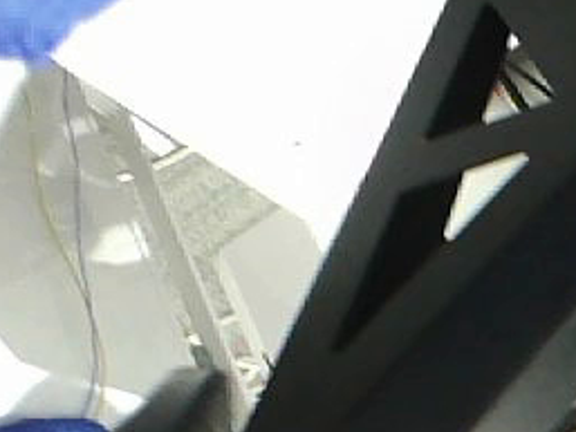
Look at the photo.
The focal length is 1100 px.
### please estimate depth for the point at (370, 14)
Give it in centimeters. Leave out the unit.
39.9

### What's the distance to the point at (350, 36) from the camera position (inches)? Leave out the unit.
16.2

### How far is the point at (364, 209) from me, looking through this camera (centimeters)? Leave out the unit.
31.3

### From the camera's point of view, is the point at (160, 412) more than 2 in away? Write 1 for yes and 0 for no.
1

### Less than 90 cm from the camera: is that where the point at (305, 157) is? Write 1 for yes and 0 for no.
1

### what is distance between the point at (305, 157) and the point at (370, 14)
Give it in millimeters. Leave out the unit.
109

